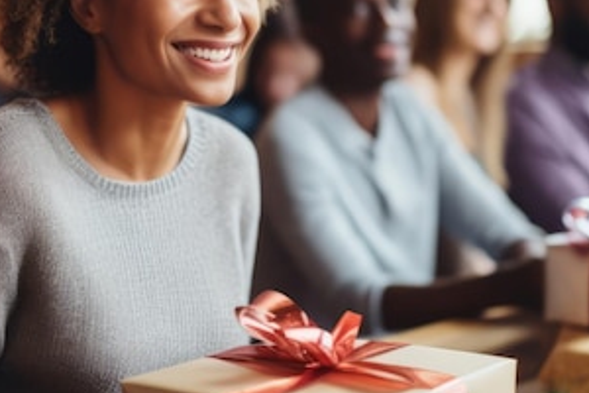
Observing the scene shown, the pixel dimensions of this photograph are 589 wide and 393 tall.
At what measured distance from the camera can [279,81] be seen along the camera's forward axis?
12.0 ft

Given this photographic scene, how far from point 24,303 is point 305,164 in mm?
975

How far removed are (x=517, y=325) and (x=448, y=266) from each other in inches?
35.9

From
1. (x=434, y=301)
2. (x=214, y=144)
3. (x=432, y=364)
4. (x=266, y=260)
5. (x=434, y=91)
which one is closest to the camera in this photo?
(x=432, y=364)

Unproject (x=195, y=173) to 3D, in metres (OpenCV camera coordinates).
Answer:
(-0.14, -0.03, 1.49)

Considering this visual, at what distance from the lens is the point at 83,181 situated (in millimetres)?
1349

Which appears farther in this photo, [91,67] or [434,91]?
[434,91]

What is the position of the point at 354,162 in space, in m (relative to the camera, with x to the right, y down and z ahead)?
(0.13, -0.07, 2.30)

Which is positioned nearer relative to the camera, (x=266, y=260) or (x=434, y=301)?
(x=434, y=301)

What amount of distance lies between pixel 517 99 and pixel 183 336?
1754 mm

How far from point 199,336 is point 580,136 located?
1770mm

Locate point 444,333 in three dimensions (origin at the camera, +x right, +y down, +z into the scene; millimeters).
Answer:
(241, 218, 1772)

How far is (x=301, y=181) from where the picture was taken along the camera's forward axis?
2.16 m

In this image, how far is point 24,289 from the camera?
127 cm

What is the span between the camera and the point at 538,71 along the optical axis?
9.63 feet

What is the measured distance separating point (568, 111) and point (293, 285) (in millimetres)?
1082

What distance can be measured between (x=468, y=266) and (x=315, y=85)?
0.65 m

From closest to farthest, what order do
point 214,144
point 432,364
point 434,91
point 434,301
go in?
1. point 432,364
2. point 214,144
3. point 434,301
4. point 434,91

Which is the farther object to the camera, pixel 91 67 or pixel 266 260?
pixel 266 260

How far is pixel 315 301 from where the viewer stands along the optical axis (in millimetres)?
2182

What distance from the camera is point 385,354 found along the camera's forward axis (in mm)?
1079

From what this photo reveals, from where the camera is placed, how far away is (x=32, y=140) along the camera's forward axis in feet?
4.36

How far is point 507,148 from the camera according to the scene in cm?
292
